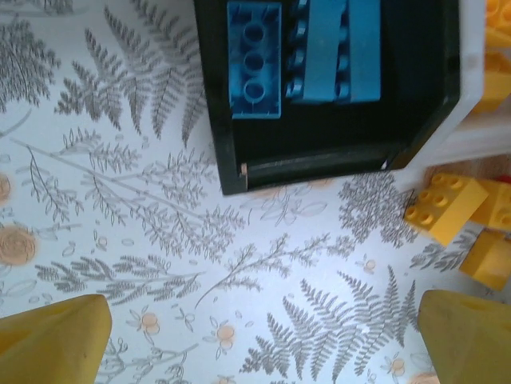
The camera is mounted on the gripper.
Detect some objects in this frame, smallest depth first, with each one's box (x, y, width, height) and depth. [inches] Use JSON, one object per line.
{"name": "black plastic tray", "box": [194, 0, 267, 194], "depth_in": 6.4}
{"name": "blue toy brick", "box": [286, 0, 61, 102], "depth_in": 7.0}
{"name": "blue toy brick", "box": [348, 0, 33, 102], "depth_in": 7.1}
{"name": "blue toy brick", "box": [228, 2, 54, 117], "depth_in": 7.1}
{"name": "white plastic container", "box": [406, 0, 97, 169], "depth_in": 7.5}
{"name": "yellow toy brick", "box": [473, 52, 38, 61], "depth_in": 8.3}
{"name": "yellow toy brick", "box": [405, 174, 83, 72], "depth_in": 8.5}
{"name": "yellow toy brick", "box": [459, 230, 52, 61], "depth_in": 9.7}

